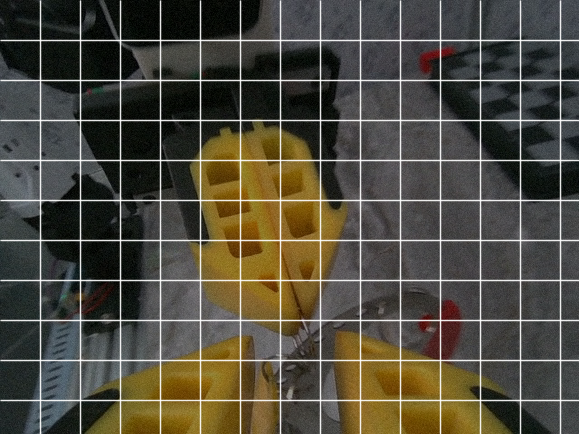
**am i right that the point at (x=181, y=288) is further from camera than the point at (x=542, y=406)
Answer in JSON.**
{"estimate": true}

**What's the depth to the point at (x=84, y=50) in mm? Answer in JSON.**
{"estimate_mm": 183}

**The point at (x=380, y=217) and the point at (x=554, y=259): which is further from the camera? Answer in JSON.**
{"estimate": "point at (x=380, y=217)"}

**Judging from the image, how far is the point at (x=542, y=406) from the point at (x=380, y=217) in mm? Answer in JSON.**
{"estimate_mm": 253}

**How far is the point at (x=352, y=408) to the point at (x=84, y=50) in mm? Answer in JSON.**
{"estimate_mm": 208}

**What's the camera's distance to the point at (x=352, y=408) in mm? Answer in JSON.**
{"estimate_mm": 69}

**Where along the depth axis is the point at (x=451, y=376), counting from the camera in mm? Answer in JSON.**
{"estimate_mm": 67}

